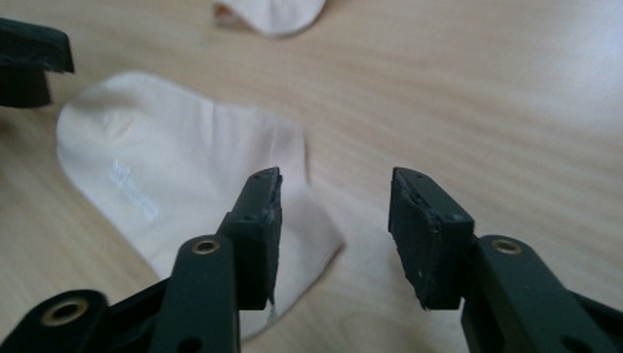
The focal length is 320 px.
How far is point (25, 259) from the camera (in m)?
0.154
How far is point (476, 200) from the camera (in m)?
0.120
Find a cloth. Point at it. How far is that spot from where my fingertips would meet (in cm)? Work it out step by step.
Where the fingertips would meet: pixel (336, 194), depth ≈ 11.2 cm
Cloth: pixel (163, 150), depth ≈ 16.7 cm
Ahead = object depth - fingertip depth = 16.7 - 11.2 = 5.5 cm
Right of the fingertips ≈ -8.6 cm
Down from the fingertips ≈ -2.0 cm
Straight-line distance = √(ahead² + right² + down²) = √(5.5² + (-8.6)² + (-2.0)²) = 10.4 cm
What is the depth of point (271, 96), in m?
0.170
